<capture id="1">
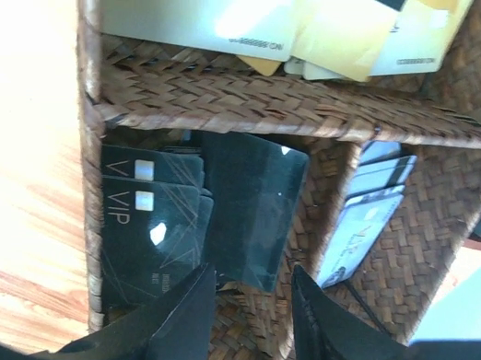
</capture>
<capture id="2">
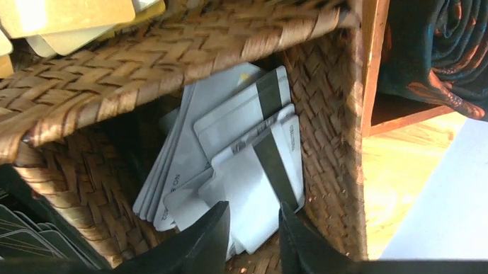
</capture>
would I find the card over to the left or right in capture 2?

Left

